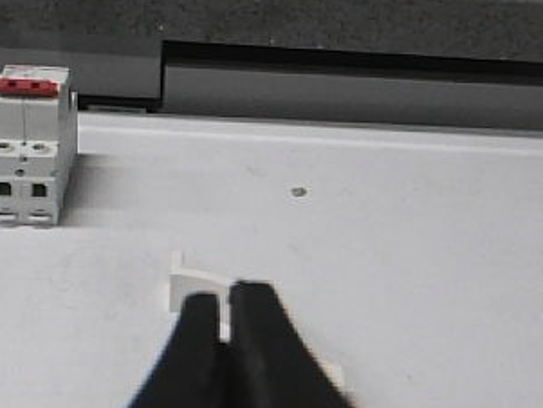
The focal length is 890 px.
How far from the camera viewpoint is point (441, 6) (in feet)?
1.808

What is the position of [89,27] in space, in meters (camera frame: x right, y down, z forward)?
(-0.114, -0.110, 0.545)

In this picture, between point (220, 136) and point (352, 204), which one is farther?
point (220, 136)

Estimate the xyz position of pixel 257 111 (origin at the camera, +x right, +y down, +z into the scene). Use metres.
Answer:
(-0.009, -0.062, 0.588)

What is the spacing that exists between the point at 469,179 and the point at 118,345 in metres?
0.251

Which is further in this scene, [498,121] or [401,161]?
[498,121]

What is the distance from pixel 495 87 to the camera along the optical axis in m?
0.591

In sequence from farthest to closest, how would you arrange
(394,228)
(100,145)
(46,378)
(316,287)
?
(100,145), (394,228), (316,287), (46,378)

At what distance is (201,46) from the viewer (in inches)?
22.67

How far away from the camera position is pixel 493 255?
1.559ft

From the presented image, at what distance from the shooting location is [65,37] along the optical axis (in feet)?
1.803

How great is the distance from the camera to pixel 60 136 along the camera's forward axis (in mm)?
453

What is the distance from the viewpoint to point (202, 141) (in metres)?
0.552

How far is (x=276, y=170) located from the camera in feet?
1.739

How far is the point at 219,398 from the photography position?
88 millimetres

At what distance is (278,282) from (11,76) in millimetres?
170

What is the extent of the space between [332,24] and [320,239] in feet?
0.506

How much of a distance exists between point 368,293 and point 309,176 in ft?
0.365

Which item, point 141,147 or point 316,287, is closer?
point 316,287

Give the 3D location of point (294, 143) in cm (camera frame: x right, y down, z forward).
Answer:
(1.5, -3.8, 56.0)

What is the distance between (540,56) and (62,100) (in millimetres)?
306

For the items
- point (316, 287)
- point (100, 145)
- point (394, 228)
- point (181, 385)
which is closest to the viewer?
point (181, 385)

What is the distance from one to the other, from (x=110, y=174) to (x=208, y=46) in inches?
4.71
